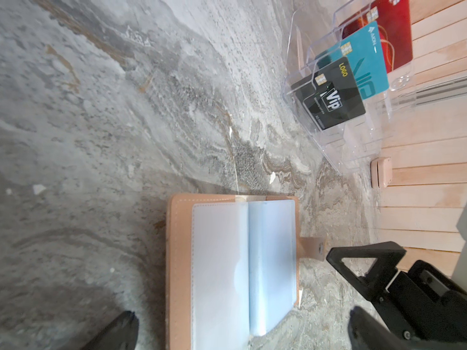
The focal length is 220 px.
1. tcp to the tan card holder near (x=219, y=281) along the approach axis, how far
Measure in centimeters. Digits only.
3
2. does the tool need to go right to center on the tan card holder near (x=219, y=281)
no
